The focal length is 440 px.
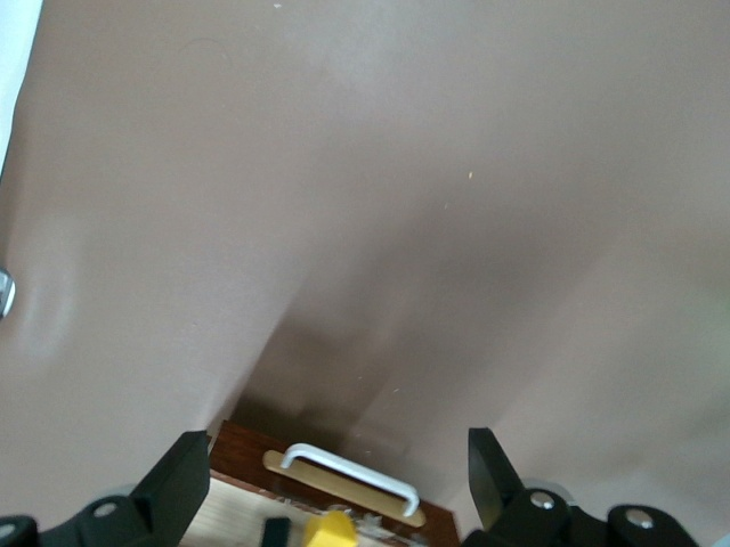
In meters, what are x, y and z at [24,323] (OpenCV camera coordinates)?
(-0.471, 0.066, 0.599)

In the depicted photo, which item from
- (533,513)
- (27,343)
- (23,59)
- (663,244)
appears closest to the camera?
(533,513)

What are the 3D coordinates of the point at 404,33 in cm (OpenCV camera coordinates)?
(3.9, -25.8, 46.7)

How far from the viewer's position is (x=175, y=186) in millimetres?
529

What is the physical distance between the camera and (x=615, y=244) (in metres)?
0.555

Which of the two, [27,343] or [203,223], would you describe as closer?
[203,223]

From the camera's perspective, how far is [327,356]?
61.9 centimetres

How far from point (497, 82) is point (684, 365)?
48.2cm

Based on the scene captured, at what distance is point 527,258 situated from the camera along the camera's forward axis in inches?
22.15

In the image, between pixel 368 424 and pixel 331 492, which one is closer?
pixel 331 492

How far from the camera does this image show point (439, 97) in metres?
0.491

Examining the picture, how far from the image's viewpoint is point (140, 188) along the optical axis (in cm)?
53.0

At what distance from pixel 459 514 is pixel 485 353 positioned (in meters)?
0.318

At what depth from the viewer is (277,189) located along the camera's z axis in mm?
531

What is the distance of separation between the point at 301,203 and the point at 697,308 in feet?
1.785

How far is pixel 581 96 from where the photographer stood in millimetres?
489

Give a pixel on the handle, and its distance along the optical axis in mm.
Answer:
(353,466), 506 mm

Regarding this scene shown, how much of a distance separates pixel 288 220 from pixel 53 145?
11.19 inches
